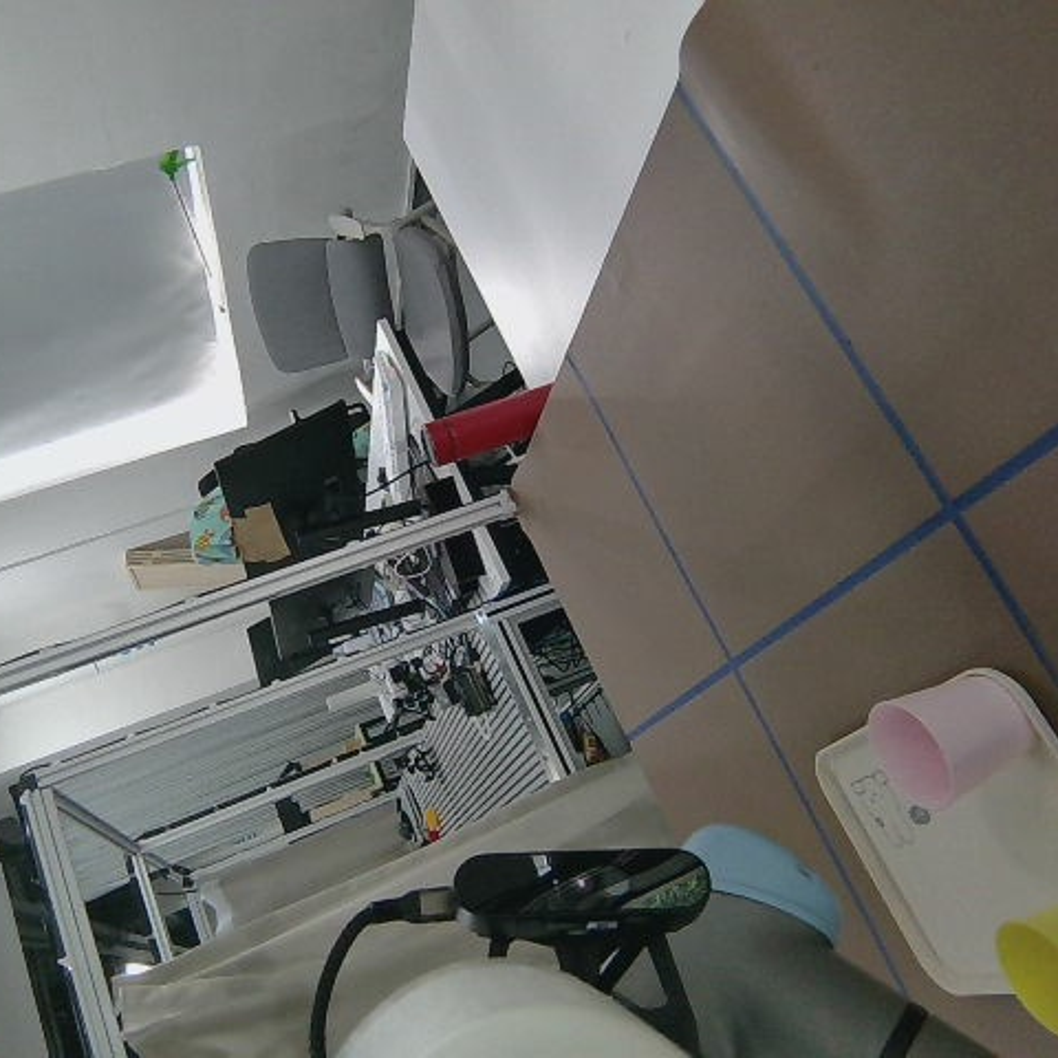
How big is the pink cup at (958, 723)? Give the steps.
Physical span ≈ 9.9 cm
Edge pixels: (886, 772), (1009, 690)
Span in pixels = √((1009 − 886)² + (772 − 690)²) = 148 px
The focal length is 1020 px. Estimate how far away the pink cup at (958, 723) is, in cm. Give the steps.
Depth = focal length × physical span / span in pixels = 1020 × 9.9 / 148 = 68.2 cm
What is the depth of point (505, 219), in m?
1.479
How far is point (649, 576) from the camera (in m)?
1.178
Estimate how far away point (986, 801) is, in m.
0.756
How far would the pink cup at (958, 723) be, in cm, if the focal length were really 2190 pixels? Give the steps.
Depth = focal length × physical span / span in pixels = 2190 × 9.9 / 148 = 146.5 cm
